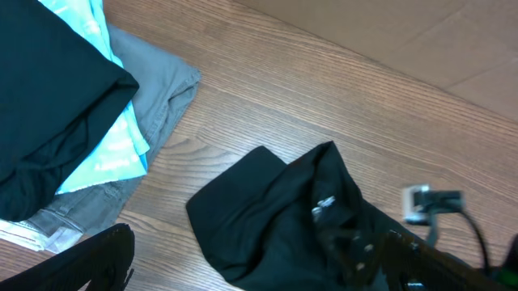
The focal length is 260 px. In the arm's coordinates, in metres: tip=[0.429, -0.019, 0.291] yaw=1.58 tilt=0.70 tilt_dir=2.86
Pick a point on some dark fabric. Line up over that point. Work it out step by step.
Dark fabric: at (67, 91)
Spot straight below the gripper: (210, 211)
Offset right in the image ≈ -0.148 m
Offset up in the image ≈ 0.115 m
Image right, in the arm's axes = (cos(yaw), sin(yaw)) = (cos(1.58), sin(1.58)) = (-0.009, 1.000)
Image up, in the arm's axes = (-sin(yaw), cos(yaw)) = (-1.000, -0.009)
Move = offset right × image right + offset up × image up = -0.148 × (-0.009, 1.000) + 0.115 × (-1.000, -0.009) = (-0.114, -0.149) m
Goal = tip + move = (0.429, -0.019) + (-0.114, -0.149) = (0.315, -0.168) m
Distance to move = √((-0.114)² + (-0.149)²) = 0.188 m
Lined up already (within 0.02 m)? 0.188 ≥ 0.02, so no
